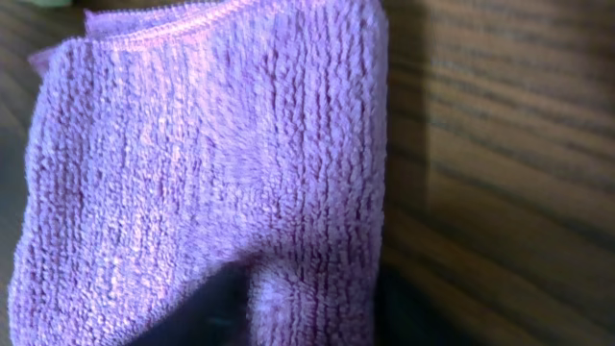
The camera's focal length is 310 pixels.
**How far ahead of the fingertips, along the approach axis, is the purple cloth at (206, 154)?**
The purple cloth at (206, 154) is 3.1 centimeters ahead.

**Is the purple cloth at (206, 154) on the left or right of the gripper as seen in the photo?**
From what I can see, left.

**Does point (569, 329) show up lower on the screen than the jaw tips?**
Yes.

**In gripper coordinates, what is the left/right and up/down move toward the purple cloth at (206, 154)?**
Move 3.5 centimeters to the left and 3.1 centimeters up.

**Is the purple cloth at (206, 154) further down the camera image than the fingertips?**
No.

